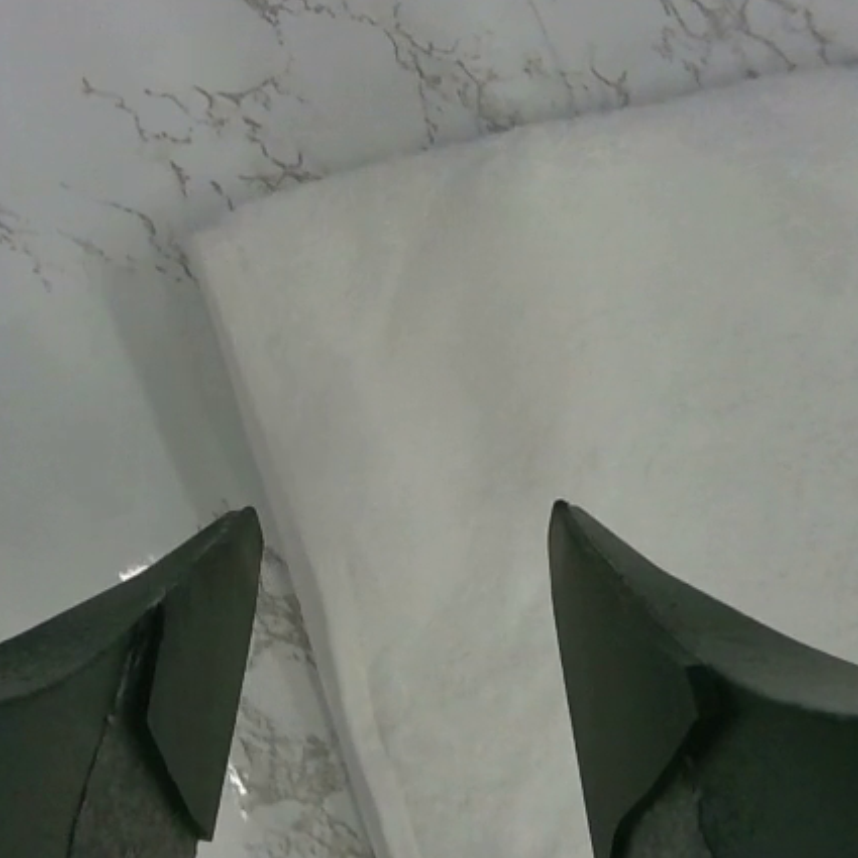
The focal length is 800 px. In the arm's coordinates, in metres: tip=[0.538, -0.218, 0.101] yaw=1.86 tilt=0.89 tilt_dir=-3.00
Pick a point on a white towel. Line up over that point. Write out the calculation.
White towel: at (731, 319)
Going straight down, the gripper lands at: (355, 490)
Gap right in the picture ≈ 0.115 m
Gap up in the picture ≈ 0.051 m
Picture right, in the arm's axes = (cos(yaw), sin(yaw)) = (cos(1.86), sin(1.86)) = (-0.285, 0.958)
Picture up, in the arm's axes = (-sin(yaw), cos(yaw)) = (-0.958, -0.285)
Move = gap right · picture right + gap up · picture up = 0.115 · (-0.285, 0.958) + 0.051 · (-0.958, -0.285) = (-0.082, 0.096) m
Target = tip + move = (0.538, -0.218) + (-0.082, 0.096) = (0.456, -0.122) m
Length of the move = √((-0.082)² + 0.096²) = 0.126 m
Lined up before the move (within 0.02 m)? 0.126 ≥ 0.02, so no
